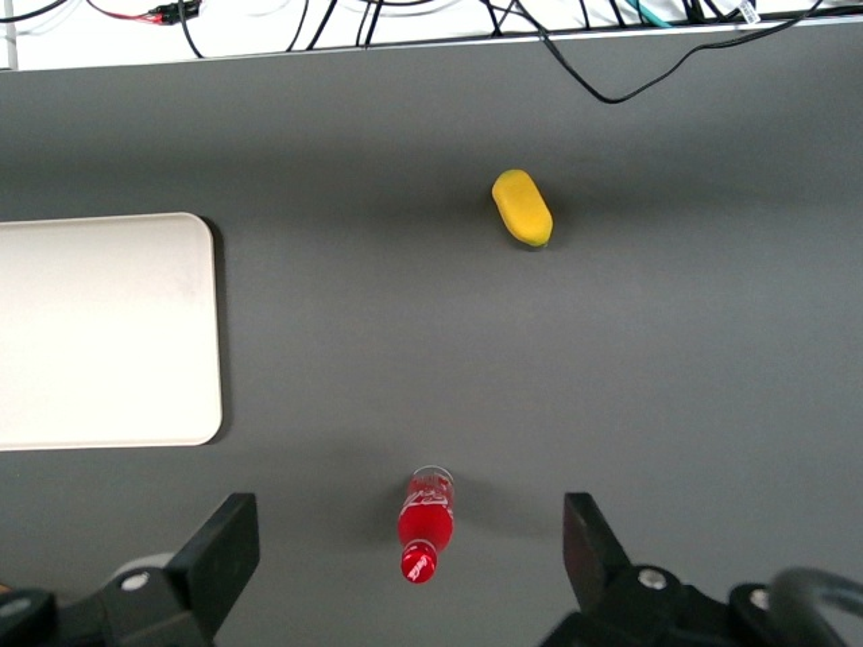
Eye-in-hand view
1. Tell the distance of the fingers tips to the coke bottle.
About 344 millimeters.
